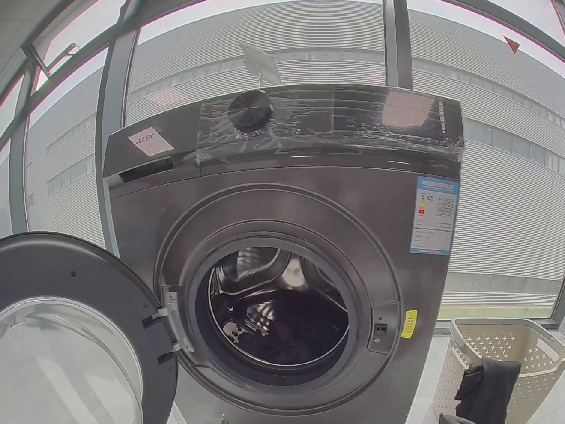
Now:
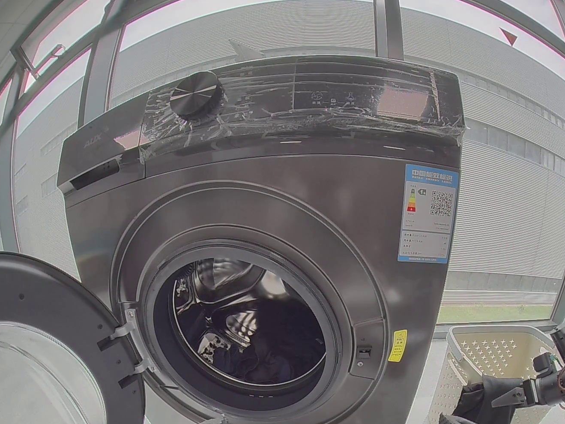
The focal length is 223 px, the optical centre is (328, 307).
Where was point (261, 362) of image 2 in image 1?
[284, 345]
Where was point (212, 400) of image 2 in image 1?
[241, 377]
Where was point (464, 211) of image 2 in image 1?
[468, 212]
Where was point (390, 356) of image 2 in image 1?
[402, 334]
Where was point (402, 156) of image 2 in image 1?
[415, 170]
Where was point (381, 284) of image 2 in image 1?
[396, 271]
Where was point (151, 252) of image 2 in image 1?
[199, 241]
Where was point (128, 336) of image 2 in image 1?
[167, 317]
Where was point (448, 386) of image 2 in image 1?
[451, 372]
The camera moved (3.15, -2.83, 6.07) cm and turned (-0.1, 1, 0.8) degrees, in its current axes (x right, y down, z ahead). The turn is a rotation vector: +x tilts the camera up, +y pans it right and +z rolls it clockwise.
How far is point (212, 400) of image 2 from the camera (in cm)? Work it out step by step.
Match in image 1: (241, 377)
Lens distortion: too large to triangulate
Depth by eye ≈ 36.9 cm
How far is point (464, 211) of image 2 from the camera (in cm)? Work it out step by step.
Match in image 1: (468, 212)
Lens distortion: too large to triangulate
Depth by eye ≈ 95.0 cm
